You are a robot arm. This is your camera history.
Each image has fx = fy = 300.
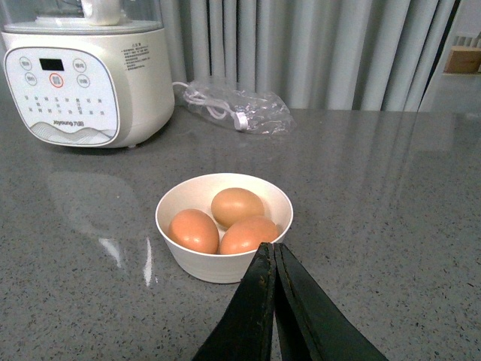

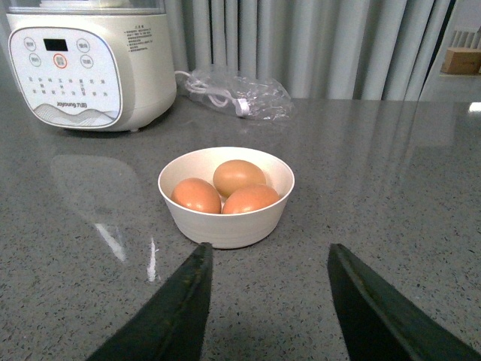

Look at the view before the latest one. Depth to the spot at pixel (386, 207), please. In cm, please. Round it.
It's about 35 centimeters away.
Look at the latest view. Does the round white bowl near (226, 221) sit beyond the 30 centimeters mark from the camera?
No
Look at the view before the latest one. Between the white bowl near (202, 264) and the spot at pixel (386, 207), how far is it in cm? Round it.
They're about 23 centimeters apart.
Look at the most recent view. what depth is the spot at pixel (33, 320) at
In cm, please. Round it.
Roughly 19 centimeters from the viewpoint.
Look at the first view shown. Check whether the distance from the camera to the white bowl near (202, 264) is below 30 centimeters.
Yes
